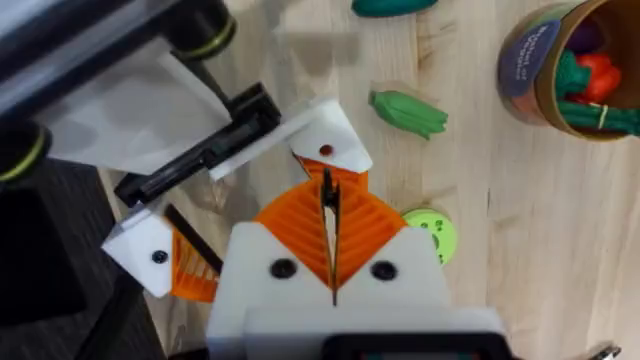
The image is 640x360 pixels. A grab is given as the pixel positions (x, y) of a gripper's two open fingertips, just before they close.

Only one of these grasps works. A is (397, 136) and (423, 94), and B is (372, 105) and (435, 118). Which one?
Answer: A

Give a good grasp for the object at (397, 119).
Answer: [[395, 136], [417, 88]]

